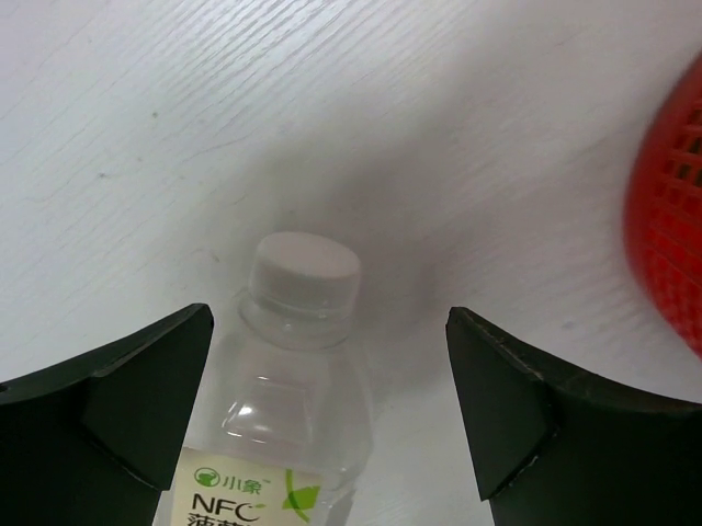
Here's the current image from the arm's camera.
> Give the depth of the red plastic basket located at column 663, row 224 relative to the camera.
0.169 m.
